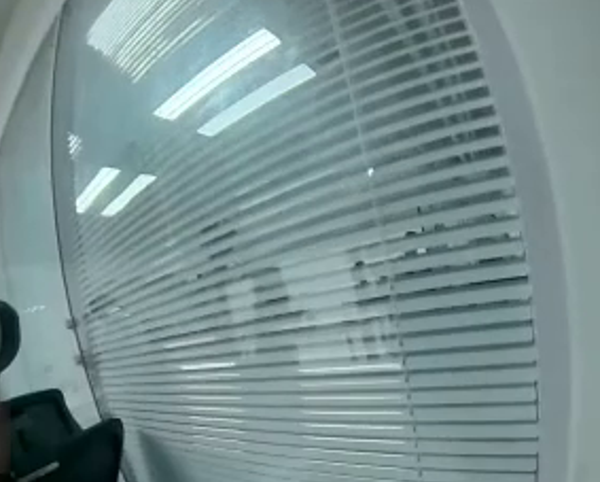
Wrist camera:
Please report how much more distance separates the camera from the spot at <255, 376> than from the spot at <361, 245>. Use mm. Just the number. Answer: 90
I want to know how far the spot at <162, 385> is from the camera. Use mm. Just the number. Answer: 655
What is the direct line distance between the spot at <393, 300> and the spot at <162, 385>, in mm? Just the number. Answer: 567
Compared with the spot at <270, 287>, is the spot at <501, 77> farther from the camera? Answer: Nope.
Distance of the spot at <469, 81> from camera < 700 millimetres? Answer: Yep.
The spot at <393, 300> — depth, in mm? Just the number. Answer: 376
